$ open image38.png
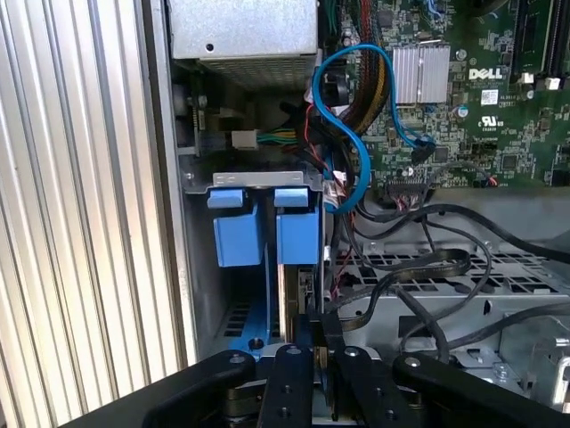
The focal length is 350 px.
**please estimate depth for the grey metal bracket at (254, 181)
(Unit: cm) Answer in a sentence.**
It's about 17.2 centimetres away.

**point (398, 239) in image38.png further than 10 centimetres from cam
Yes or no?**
yes

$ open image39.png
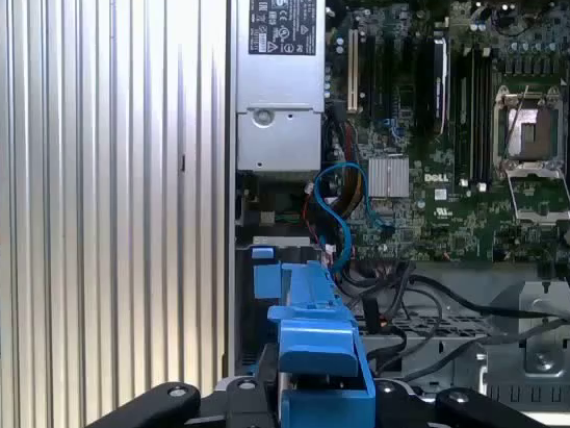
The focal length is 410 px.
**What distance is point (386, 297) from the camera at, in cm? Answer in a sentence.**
The depth is 46.5 centimetres.

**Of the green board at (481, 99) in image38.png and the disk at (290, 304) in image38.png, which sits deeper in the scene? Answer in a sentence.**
The green board sits farther back.

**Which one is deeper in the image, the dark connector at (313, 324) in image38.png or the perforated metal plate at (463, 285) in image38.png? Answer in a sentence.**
That would be the perforated metal plate.

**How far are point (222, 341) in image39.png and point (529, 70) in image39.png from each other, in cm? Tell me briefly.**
45.5 centimetres

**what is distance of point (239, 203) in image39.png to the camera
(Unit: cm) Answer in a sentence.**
I'd say 33.3 centimetres.

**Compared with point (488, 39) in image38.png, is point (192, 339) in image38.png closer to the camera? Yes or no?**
yes

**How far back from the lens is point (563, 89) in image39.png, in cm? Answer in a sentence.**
I'd estimate 45.4 centimetres.

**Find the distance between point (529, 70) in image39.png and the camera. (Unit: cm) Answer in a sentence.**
It's 45.0 centimetres away.

